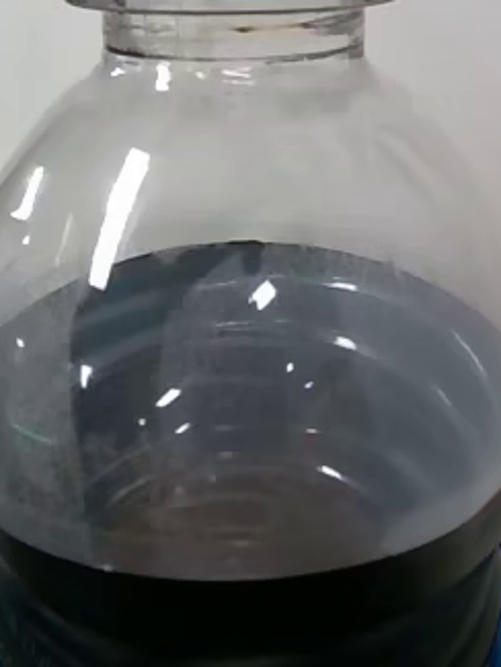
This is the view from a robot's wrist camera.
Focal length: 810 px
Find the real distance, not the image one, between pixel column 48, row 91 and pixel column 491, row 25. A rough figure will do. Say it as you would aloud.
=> sixteen inches
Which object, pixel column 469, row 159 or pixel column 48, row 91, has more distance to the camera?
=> pixel column 48, row 91
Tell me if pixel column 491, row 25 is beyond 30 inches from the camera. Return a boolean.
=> false
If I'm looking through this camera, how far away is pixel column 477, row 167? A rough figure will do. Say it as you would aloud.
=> fifteen inches
